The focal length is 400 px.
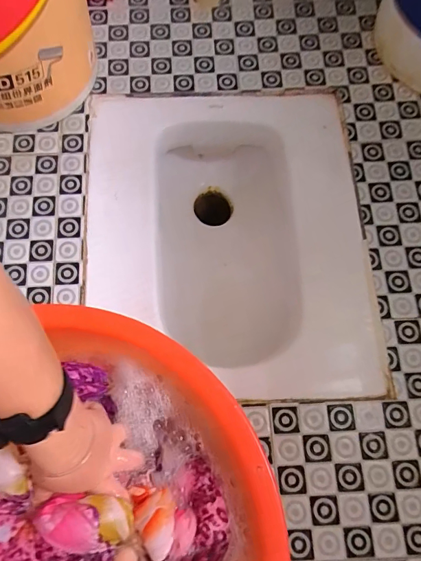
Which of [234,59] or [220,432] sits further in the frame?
[234,59]

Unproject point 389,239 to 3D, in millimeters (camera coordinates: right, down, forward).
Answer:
(265, -58, 607)

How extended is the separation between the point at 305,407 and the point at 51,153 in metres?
0.544

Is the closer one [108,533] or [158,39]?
[108,533]

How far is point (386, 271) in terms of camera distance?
58.9 centimetres

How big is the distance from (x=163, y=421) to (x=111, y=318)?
126 mm

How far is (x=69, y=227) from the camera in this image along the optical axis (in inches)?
23.05

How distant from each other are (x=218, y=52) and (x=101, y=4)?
0.244 m

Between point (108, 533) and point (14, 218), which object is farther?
point (14, 218)

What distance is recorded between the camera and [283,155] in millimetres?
688

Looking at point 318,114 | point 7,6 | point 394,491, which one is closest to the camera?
point 394,491

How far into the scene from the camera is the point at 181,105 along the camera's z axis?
2.265ft

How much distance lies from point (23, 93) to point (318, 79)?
1.569 ft

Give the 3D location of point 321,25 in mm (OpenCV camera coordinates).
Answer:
(197, -455, 758)

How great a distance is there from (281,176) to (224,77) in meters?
0.195

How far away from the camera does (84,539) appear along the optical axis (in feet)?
1.123

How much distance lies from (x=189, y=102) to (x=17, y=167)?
0.302m

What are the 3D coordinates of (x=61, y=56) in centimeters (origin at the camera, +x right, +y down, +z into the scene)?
(-21.3, -31.6, 57.6)

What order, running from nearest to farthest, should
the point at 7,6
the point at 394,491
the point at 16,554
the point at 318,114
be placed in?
the point at 16,554, the point at 394,491, the point at 7,6, the point at 318,114

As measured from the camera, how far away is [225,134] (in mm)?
713

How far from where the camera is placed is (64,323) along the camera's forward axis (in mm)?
402

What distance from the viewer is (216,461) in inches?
15.75

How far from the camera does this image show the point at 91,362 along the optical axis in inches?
17.84
